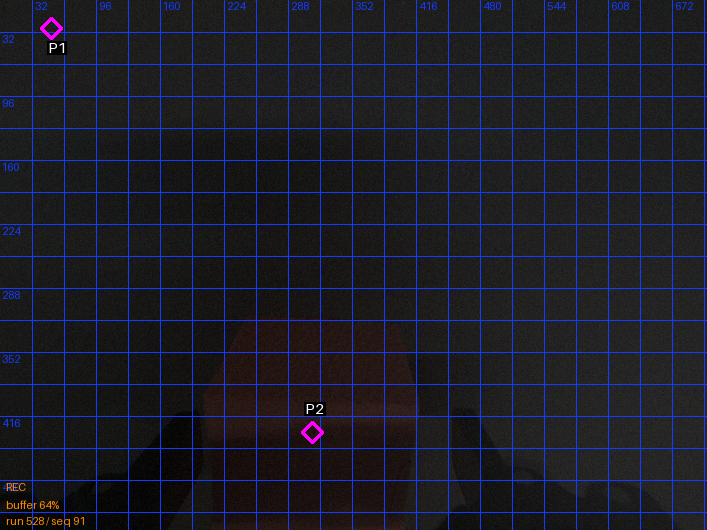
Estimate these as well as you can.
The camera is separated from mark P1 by thirteen centimetres.
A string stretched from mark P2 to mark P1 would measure fifteen centimetres.
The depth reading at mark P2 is twelve centimetres.
